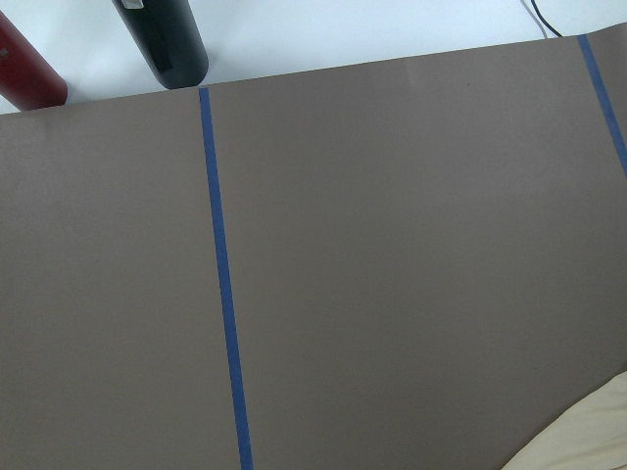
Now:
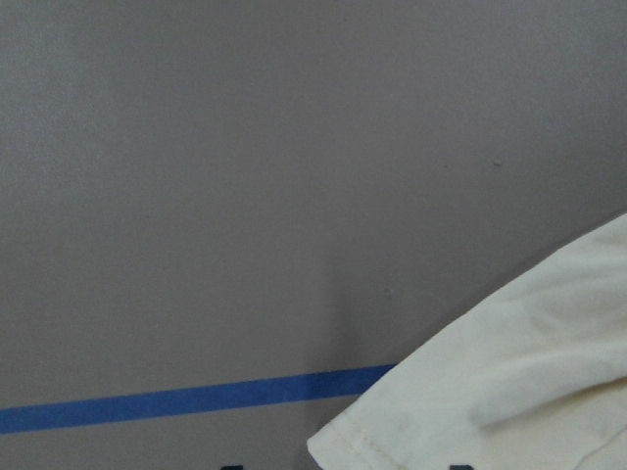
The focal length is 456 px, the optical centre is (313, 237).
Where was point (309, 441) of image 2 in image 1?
out of view
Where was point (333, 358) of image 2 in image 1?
out of view
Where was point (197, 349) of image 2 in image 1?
out of view
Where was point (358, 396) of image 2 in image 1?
out of view
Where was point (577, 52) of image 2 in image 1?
[506, 346]
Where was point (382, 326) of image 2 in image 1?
out of view
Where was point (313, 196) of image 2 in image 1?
[376, 421]
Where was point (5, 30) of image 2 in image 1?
[199, 311]
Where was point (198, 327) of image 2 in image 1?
out of view
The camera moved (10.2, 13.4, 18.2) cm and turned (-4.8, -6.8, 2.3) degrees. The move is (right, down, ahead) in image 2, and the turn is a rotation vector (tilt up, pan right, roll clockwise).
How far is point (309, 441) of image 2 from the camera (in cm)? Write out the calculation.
Same point in image 1: out of view, so can't triangulate
Estimated depth ≈ 17.1 cm
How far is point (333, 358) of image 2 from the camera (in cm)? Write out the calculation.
Same point in image 1: out of view, so can't triangulate
Estimated depth ≈ 18.3 cm
